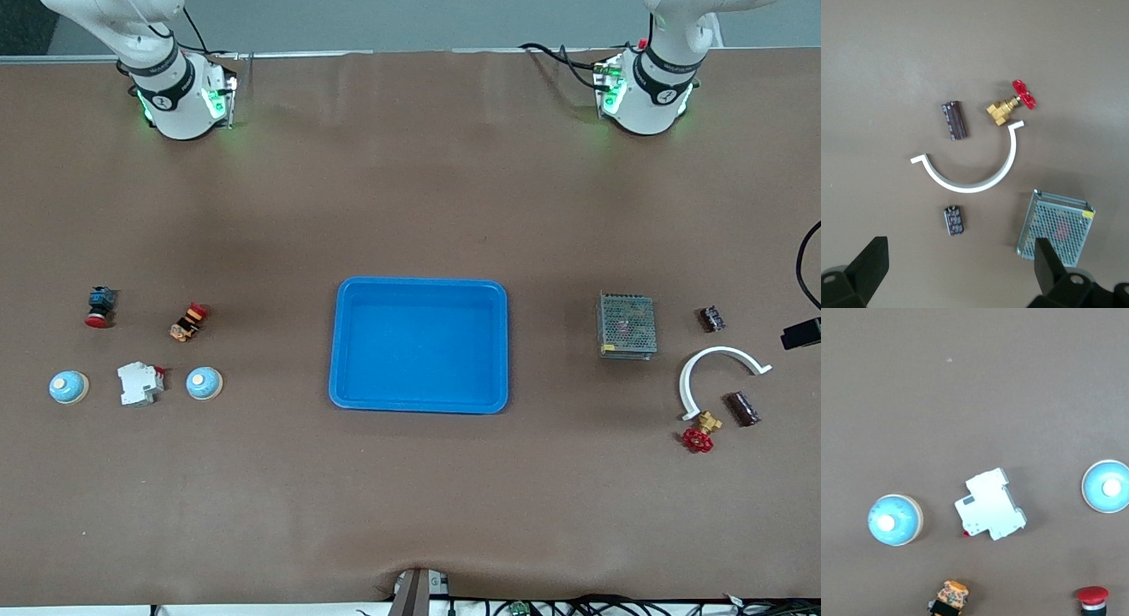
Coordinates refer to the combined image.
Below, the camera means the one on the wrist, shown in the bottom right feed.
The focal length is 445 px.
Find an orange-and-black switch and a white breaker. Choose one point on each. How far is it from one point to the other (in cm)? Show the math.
Orange-and-black switch: at (944, 611), depth ≈ 54.0 cm
White breaker: at (991, 505), depth ≈ 51.4 cm
Offset across the image ≈ 14.2 cm
Depth offset = 54.0 - 51.4 = 2.6 cm
Total distance = sqrt(offset across the image^2 + depth offset^2) = sqrt(14.2^2 + 2.6^2) = 14.4 cm
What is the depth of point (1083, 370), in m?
0.52
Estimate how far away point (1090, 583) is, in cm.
55.6
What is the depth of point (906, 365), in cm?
53.1
